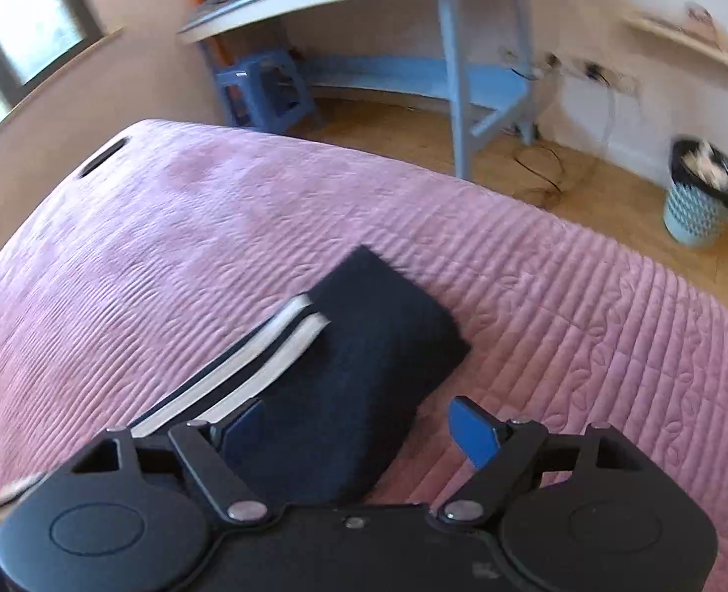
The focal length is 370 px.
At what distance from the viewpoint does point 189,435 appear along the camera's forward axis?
3.15 inches

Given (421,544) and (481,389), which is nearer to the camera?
(421,544)

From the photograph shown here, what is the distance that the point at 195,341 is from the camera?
0.219 metres

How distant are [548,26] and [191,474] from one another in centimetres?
136.5

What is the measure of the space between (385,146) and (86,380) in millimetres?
1342

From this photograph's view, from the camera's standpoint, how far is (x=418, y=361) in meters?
0.164

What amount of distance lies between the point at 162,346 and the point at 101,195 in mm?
453

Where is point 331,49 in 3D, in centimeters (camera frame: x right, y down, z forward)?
(-14.6, -115.3, 144.1)

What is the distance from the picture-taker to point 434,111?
4.809ft

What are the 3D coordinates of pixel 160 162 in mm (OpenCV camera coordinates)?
(-304, -204, 467)

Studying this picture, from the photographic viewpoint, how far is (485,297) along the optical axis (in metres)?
0.185

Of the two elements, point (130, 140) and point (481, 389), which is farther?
point (130, 140)

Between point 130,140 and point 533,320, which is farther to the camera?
point 130,140

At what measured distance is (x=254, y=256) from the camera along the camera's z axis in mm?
253

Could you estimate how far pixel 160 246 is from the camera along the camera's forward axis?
31.0 cm

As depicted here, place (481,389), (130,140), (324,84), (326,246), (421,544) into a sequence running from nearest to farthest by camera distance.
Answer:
(421,544)
(481,389)
(326,246)
(130,140)
(324,84)

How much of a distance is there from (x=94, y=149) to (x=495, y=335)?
193.0 cm

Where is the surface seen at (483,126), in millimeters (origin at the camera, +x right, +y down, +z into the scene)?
(347, -497, 960)

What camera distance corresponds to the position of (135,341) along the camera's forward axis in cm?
24.0

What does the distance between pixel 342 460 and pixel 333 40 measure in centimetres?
176.6

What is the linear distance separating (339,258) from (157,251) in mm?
195

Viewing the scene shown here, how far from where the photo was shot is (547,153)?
1.161 meters

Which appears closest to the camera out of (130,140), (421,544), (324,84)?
(421,544)
